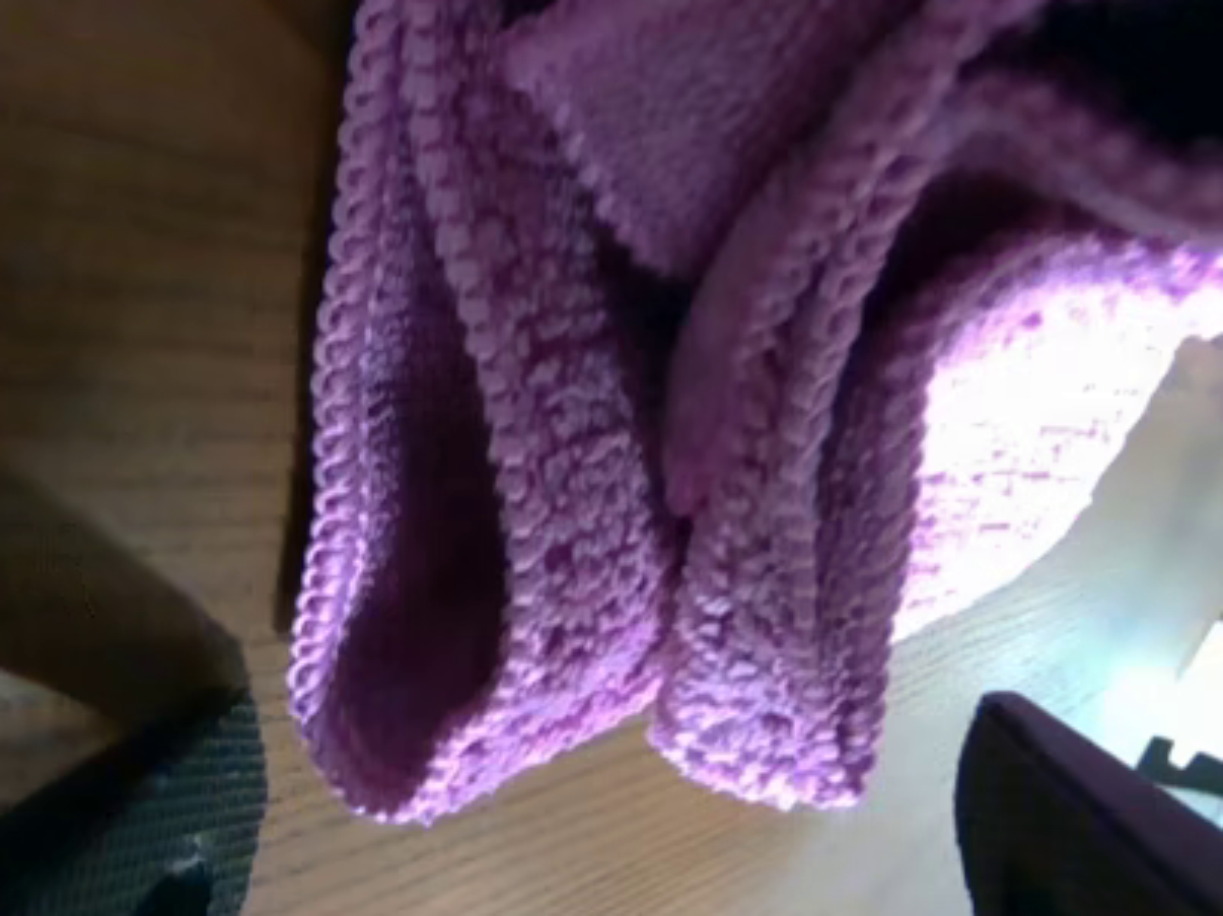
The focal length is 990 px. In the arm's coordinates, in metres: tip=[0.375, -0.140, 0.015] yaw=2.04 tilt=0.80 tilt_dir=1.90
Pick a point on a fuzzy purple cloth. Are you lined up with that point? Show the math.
Fuzzy purple cloth: pixel (868, 126)
Spot straight below the gripper: (591, 737)
Offset right in the image ≈ 0.009 m
Offset up in the image ≈ 0.062 m
Image right, in the arm's axes = (cos(yaw), sin(yaw)) = (cos(2.04), sin(2.04)) = (-0.452, 0.892)
Image up, in the arm's axes = (-sin(yaw), cos(yaw)) = (-0.892, -0.452)
Move = offset right × image right + offset up × image up = 0.009 × (-0.452, 0.892) + 0.062 × (-0.892, -0.452) = (-0.059, -0.020) m
Goal = tip + move = (0.375, -0.140) + (-0.059, -0.020) = (0.316, -0.160) m
Length of the move = √((-0.059)² + (-0.020)²) = 0.062 m
Lined up (within 0.02 m)? 0.062 ≥ 0.02, so no
